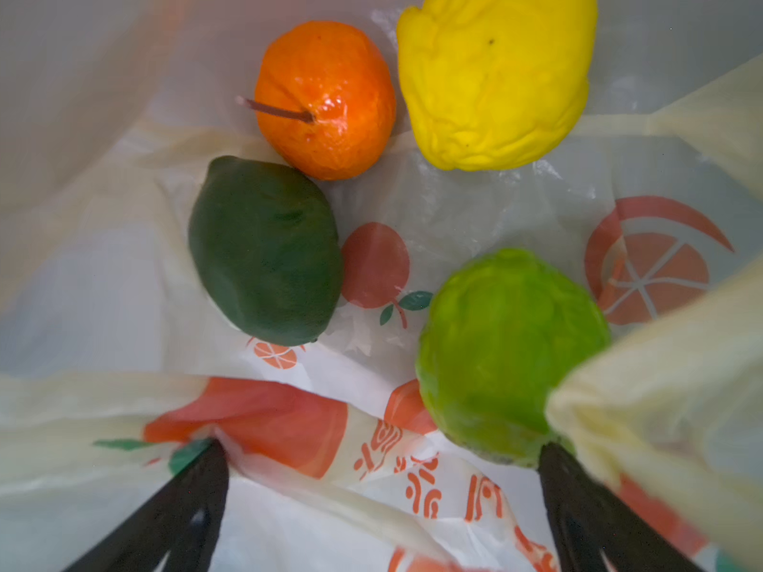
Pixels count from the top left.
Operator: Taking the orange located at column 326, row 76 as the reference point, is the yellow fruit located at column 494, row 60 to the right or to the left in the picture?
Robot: right
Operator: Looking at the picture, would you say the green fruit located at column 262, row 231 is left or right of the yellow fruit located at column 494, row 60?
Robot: left
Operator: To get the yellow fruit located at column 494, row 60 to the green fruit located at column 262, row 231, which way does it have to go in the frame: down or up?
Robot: down
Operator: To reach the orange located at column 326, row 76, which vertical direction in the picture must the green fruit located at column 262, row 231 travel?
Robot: up
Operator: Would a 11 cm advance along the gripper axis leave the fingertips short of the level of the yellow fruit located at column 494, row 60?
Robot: nope
